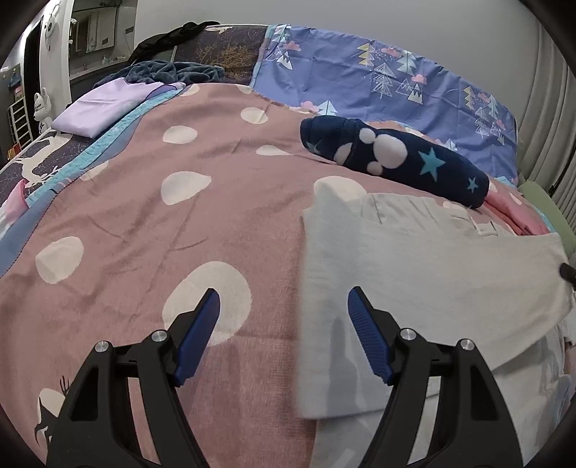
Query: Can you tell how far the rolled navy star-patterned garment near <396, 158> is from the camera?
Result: roughly 330 millimeters
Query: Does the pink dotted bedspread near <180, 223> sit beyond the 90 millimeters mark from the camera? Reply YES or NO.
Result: YES
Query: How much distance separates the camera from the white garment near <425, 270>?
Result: roughly 178 millimeters
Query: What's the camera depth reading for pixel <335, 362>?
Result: roughly 114 millimeters
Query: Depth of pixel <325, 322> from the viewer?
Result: roughly 131 millimeters
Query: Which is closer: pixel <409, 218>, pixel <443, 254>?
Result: pixel <443, 254>
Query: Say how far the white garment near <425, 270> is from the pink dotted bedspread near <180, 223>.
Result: roughly 244 millimeters
